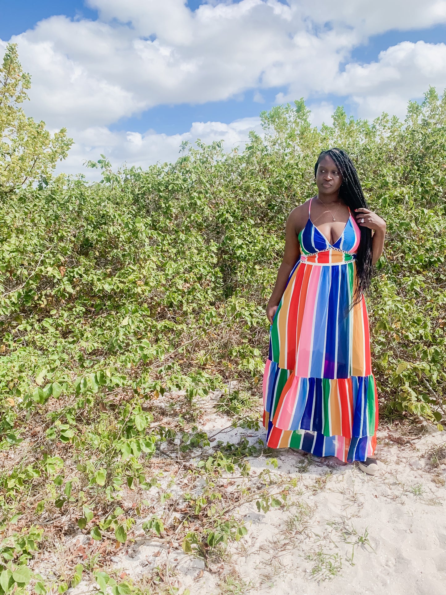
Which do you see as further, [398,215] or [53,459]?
[398,215]

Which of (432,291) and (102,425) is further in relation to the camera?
(432,291)

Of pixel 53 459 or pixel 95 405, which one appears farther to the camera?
pixel 95 405

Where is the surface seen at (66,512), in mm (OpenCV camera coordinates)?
(-814, 1122, 2160)

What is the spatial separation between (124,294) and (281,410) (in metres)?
2.27

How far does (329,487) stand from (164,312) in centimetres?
255

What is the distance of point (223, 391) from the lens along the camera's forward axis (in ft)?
10.7

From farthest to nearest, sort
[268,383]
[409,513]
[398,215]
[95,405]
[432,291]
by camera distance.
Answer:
[398,215] > [432,291] > [95,405] > [268,383] > [409,513]

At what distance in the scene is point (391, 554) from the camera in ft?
5.82

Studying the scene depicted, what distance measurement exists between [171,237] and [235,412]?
2.31m

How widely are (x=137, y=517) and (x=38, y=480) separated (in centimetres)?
65

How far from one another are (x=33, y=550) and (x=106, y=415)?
3.43 ft

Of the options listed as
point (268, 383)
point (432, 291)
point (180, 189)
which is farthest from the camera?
point (180, 189)

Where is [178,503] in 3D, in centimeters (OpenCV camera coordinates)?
(-24, 110, 221)

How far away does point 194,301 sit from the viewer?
4086 millimetres

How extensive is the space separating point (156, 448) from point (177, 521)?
0.67 metres

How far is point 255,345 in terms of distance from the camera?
3.83 m

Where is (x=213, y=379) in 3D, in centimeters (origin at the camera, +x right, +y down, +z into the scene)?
(-7, 56, 285)

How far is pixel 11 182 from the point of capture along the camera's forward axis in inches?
287

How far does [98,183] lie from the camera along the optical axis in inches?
224

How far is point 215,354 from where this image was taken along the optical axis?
369 cm

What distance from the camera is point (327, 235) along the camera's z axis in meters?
2.11

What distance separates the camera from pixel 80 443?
2334mm
